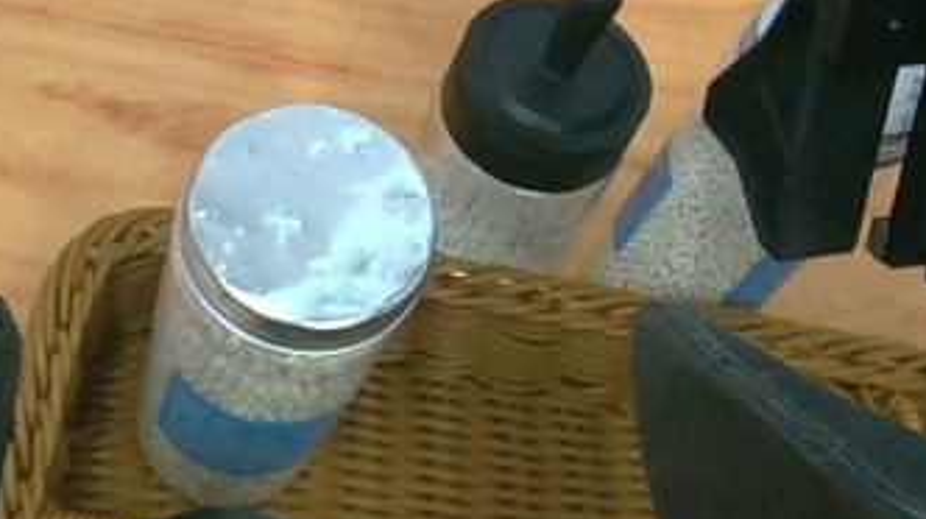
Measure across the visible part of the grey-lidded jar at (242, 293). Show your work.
Real size ~ 5.1 cm
Edges: (168, 261), (378, 352)
Size in pixels = sqrt((378 - 168)**2 + (352 - 261)**2) = 229 px
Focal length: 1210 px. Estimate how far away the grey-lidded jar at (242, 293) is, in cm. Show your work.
Depth = focal length * real size / size in pixels = 1210 * 5.1 / 229 = 26.9 cm
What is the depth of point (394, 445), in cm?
40.3
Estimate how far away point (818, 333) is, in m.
0.390
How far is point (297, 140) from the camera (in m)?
0.275
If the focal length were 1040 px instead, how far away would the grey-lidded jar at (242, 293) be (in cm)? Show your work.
Depth = focal length * real size / size in pixels = 1040 * 5.1 / 229 = 23.2 cm
